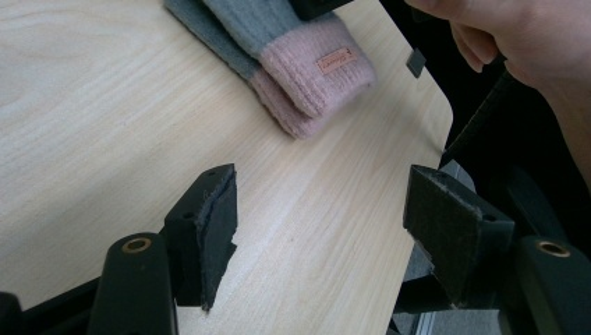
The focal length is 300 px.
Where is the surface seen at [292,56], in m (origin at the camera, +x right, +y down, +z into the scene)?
(-0.002, -0.065, 0.177)

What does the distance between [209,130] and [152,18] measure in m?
0.070

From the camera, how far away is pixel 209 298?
0.246 ft

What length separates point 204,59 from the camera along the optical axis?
17.9 cm

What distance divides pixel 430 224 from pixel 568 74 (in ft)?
0.550

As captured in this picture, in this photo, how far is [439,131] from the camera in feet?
1.100

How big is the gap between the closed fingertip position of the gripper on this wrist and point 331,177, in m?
0.100

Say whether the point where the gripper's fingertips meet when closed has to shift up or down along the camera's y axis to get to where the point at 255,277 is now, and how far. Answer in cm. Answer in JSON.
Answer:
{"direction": "down", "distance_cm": 5.0}

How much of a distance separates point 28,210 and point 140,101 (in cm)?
6.6

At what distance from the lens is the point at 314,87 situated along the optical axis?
0.181m

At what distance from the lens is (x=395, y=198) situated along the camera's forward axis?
0.248 m

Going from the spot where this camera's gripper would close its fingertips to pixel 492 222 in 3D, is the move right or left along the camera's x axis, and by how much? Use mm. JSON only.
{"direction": "right", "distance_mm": 34}

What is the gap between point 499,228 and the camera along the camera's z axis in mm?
67

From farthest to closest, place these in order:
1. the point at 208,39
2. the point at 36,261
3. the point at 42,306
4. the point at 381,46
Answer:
the point at 381,46, the point at 208,39, the point at 36,261, the point at 42,306

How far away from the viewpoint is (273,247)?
0.169m

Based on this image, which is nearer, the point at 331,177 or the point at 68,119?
the point at 68,119

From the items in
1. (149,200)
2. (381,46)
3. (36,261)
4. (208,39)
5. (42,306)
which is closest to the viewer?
(42,306)

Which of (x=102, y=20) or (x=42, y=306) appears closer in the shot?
(x=42, y=306)

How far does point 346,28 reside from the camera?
213mm

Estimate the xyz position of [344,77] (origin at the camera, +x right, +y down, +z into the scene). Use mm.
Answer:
(32, -59, 197)

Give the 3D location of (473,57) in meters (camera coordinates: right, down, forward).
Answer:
(0.118, -0.073, 0.200)

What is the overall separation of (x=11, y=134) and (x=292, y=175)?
0.133m

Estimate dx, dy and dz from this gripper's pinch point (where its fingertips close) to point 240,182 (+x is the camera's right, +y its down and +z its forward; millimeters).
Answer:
(-40, 1, 56)

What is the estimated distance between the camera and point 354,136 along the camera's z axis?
0.793ft

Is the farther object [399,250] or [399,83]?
[399,83]

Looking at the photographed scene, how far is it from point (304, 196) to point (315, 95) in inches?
2.47

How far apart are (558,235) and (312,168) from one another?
30.2 centimetres
